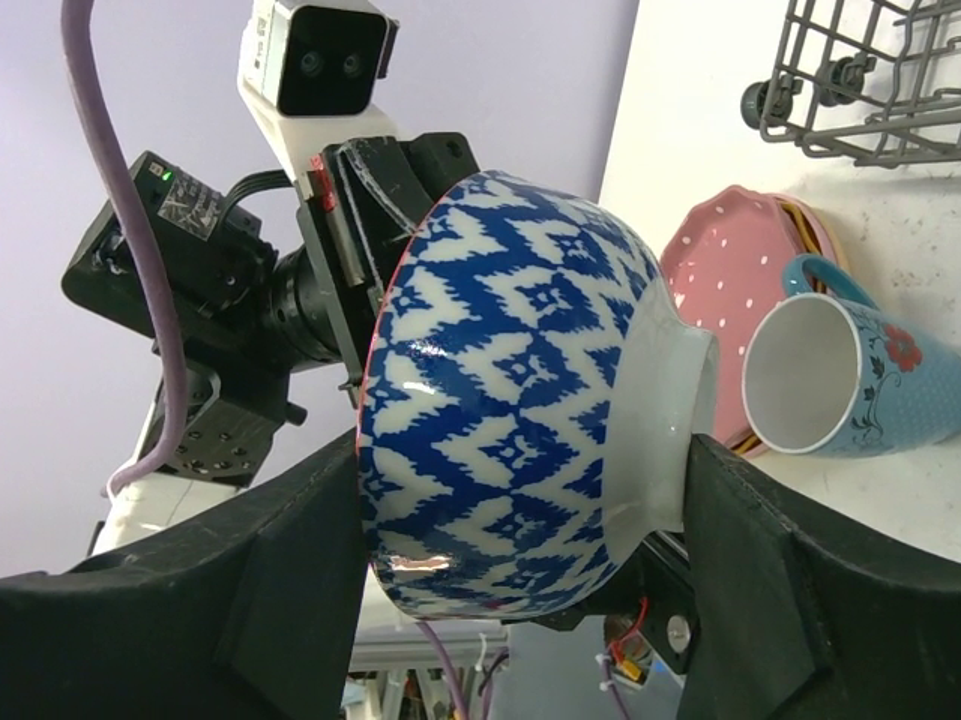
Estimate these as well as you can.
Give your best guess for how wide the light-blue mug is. ~101 mm.
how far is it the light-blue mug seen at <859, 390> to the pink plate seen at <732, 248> ~210 mm.
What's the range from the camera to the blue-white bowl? ~119 mm.
